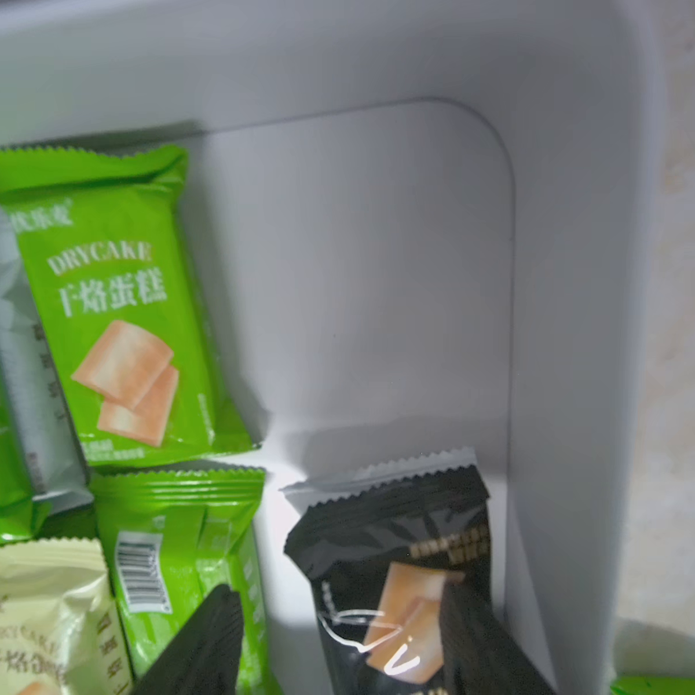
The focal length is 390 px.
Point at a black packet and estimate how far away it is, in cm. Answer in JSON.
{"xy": [383, 546], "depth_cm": 9.1}
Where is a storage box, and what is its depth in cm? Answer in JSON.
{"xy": [425, 146], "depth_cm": 9.6}
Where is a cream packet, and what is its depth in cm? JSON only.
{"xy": [28, 599], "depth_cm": 10.7}
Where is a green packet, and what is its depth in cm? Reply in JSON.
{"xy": [90, 206], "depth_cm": 8.7}
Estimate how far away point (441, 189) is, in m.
0.098
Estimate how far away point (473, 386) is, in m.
0.110
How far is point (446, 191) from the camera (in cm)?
9.8
